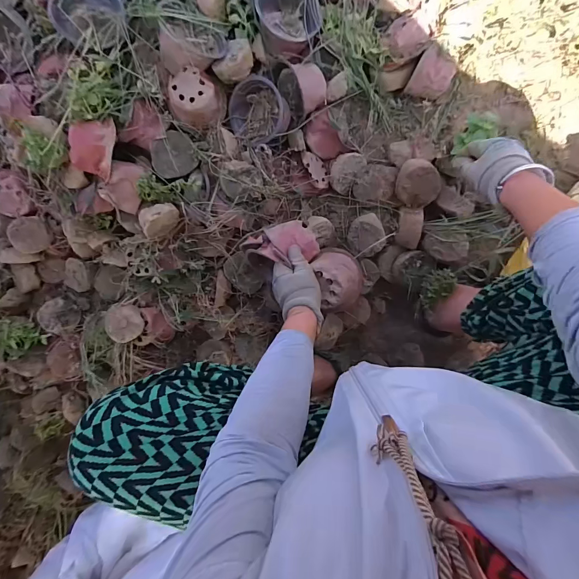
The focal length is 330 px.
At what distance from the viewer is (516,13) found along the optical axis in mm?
597

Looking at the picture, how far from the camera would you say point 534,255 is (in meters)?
0.37

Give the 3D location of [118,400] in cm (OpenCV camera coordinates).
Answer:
(-20.0, 13.0, 39.0)

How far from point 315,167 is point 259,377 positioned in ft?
1.37

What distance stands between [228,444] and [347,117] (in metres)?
0.61

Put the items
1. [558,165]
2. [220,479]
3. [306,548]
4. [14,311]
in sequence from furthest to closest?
[14,311] > [558,165] > [220,479] > [306,548]

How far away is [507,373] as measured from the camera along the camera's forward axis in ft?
1.34

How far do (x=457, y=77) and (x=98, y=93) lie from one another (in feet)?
2.01

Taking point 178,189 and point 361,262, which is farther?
point 361,262

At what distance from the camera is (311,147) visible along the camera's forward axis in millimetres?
638

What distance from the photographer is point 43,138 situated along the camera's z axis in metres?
0.54

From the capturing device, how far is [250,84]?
0.56 m

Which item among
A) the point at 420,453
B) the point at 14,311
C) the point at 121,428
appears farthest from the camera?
the point at 14,311

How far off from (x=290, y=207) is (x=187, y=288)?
26.1cm

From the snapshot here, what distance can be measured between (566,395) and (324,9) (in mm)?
660

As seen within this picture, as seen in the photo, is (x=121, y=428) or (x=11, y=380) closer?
(x=121, y=428)

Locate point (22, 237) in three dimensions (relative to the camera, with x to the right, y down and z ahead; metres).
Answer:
(-0.559, -0.108, 0.698)

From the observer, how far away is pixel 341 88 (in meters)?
0.59

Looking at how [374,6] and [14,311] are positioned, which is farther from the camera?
[14,311]

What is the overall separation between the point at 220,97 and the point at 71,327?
1.878ft

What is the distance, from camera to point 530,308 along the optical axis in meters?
0.43

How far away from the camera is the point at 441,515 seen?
215 mm

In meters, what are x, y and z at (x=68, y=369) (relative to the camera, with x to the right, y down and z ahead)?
(-0.478, 0.173, 0.721)
